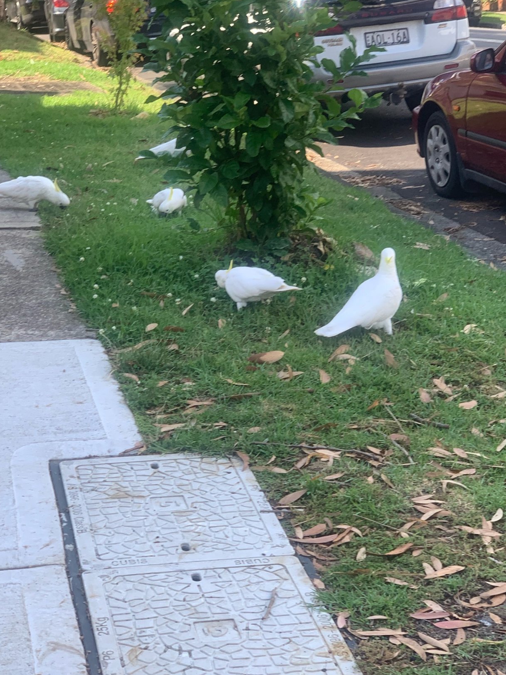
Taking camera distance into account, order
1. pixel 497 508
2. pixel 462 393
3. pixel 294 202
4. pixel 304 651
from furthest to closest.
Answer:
1. pixel 294 202
2. pixel 462 393
3. pixel 497 508
4. pixel 304 651

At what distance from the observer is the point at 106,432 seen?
3.58m

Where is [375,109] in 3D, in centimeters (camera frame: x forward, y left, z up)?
(1166, -172, 319)

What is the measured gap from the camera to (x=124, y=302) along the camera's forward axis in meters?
4.88

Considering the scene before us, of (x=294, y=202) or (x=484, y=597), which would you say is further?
(x=294, y=202)

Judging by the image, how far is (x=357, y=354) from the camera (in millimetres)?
4340

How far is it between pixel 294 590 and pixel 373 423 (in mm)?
1191

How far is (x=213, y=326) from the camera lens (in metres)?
4.61

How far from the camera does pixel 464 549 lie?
2.95m

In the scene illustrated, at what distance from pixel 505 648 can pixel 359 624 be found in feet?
1.45

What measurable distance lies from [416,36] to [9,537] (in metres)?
7.90

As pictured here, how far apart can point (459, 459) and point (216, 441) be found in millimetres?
1025

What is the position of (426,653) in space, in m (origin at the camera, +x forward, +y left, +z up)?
(2.49, -0.52, -0.95)

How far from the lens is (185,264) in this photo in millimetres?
5278

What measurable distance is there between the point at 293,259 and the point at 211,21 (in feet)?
4.87

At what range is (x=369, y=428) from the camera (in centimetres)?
370

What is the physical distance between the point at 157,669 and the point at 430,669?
791 millimetres

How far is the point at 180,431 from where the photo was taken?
3599 millimetres

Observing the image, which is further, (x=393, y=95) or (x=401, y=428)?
(x=393, y=95)

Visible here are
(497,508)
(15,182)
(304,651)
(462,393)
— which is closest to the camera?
(304,651)

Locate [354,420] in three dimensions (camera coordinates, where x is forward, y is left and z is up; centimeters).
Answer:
(377, -46, -37)

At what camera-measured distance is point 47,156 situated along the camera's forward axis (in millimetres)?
8243

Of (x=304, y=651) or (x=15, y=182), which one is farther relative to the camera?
(x=15, y=182)
